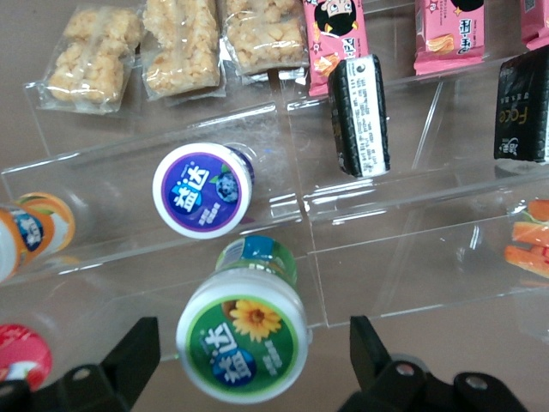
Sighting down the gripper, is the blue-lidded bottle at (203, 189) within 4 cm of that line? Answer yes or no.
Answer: No.
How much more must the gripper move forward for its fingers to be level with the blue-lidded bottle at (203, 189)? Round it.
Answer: 4 cm.
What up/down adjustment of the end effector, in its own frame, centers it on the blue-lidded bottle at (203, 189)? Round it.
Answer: 6 cm up.
